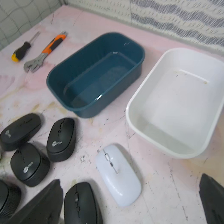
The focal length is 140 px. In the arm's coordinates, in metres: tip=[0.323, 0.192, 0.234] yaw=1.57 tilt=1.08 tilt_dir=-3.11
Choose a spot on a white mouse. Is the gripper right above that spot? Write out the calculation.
White mouse: at (119, 174)
Spot straight below the gripper: (137, 203)
Offset right in the picture ≈ -0.034 m
Offset up in the picture ≈ 0.043 m
Picture right, in the arm's axes = (cos(yaw), sin(yaw)) = (cos(1.57), sin(1.57)) = (0.001, 1.000)
Picture up, in the arm's axes = (-sin(yaw), cos(yaw)) = (-1.000, 0.001)
Move = offset right × picture right + offset up × picture up = -0.034 × (0.001, 1.000) + 0.043 × (-1.000, 0.001) = (-0.043, -0.034) m
Goal = tip + move = (0.323, 0.192) + (-0.043, -0.034) = (0.280, 0.158) m
Distance to move = √((-0.043)² + (-0.034)²) = 0.055 m
Lined up (within 0.02 m)? 0.055 ≥ 0.02, so no
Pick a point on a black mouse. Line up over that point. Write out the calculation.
Black mouse: at (81, 209)
Spot straight below the gripper: (137, 203)
Offset right in the picture ≈ -0.098 m
Offset up in the picture ≈ -0.010 m
Picture right, in the arm's axes = (cos(yaw), sin(yaw)) = (cos(1.57), sin(1.57)) = (0.001, 1.000)
Picture up, in the arm's axes = (-sin(yaw), cos(yaw)) = (-1.000, 0.001)
Move = offset right × picture right + offset up × picture up = -0.098 × (0.001, 1.000) + (-0.010) × (-1.000, 0.001) = (0.010, -0.098) m
Goal = tip + move = (0.323, 0.192) + (0.010, -0.098) = (0.333, 0.094) m
Distance to move = √(0.010² + (-0.098)²) = 0.099 m
Lined up to begin with (within 0.02 m)? 0.099 ≥ 0.02, so no
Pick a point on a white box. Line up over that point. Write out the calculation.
White box: at (180, 102)
Spot straight below the gripper: (137, 203)
Offset right in the picture ≈ 0.111 m
Offset up in the picture ≈ 0.197 m
Picture right, in the arm's axes = (cos(yaw), sin(yaw)) = (cos(1.57), sin(1.57)) = (0.001, 1.000)
Picture up, in the arm's axes = (-sin(yaw), cos(yaw)) = (-1.000, 0.001)
Move = offset right × picture right + offset up × picture up = 0.111 × (0.001, 1.000) + 0.197 × (-1.000, 0.001) = (-0.197, 0.111) m
Goal = tip + move = (0.323, 0.192) + (-0.197, 0.111) = (0.126, 0.303) m
Distance to move = √((-0.197)² + 0.111²) = 0.226 m
Lined up to begin with (within 0.02 m)? 0.226 ≥ 0.02, so no
